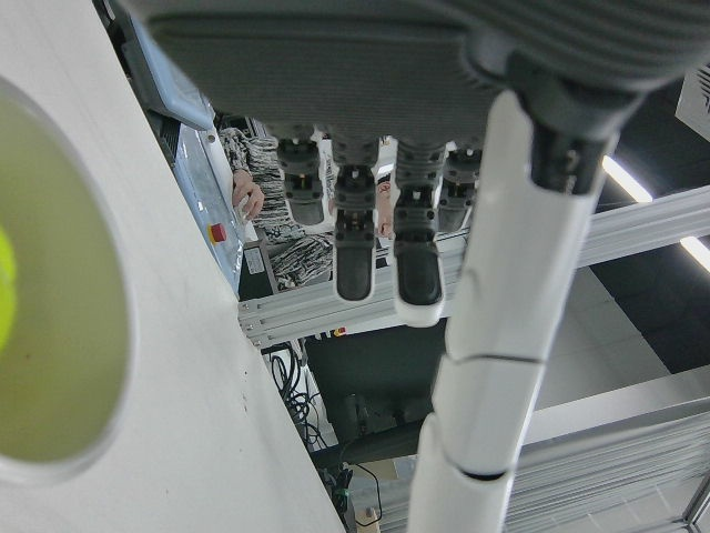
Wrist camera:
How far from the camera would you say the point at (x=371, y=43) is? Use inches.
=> 3.4 inches.
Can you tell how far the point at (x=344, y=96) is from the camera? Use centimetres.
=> 9.7 centimetres.
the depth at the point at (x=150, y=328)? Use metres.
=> 0.388 metres.
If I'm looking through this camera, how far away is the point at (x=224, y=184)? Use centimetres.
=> 120.1 centimetres.
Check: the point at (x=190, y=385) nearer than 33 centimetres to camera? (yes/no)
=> No.
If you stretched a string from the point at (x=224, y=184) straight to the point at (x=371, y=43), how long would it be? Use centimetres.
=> 116.8 centimetres.
